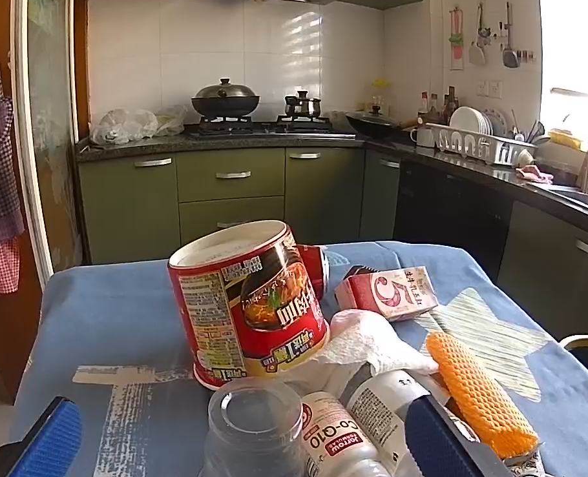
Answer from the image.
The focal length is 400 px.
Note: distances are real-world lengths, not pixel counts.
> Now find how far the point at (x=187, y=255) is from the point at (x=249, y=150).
about 138 cm
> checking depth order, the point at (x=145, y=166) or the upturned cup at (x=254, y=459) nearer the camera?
the upturned cup at (x=254, y=459)
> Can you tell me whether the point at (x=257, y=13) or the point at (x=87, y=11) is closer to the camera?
the point at (x=87, y=11)
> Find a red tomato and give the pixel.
The camera can't see the red tomato from here.
